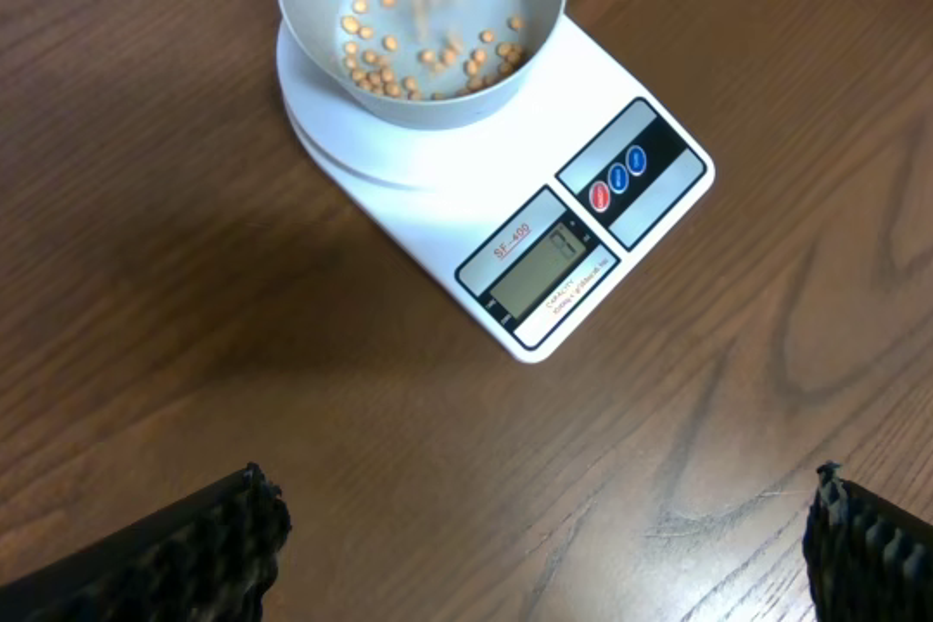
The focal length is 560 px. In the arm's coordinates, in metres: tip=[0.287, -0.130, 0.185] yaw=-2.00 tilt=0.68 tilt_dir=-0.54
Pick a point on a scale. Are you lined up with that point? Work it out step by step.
Scale: pixel (529, 199)
Going straight down, the gripper lands at: (513, 460)
Offset right in the picture ≈ 0.005 m
Offset up in the picture ≈ 0.129 m
Picture right, in the arm's axes = (cos(yaw), sin(yaw)) = (cos(-2.00), sin(-2.00)) = (-0.416, -0.909)
Picture up, in the arm's axes = (-sin(yaw), cos(yaw)) = (0.909, -0.416)
Move = offset right × picture right + offset up × picture up = 0.005 × (-0.416, -0.909) + 0.129 × (0.909, -0.416) = (0.115, -0.058) m
Goal = tip + move = (0.287, -0.130) + (0.115, -0.058) = (0.402, -0.188) m
Length of the move = √(0.115² + (-0.058)²) = 0.129 m
Lined up (within 0.02 m)? 0.129 ≥ 0.02, so no
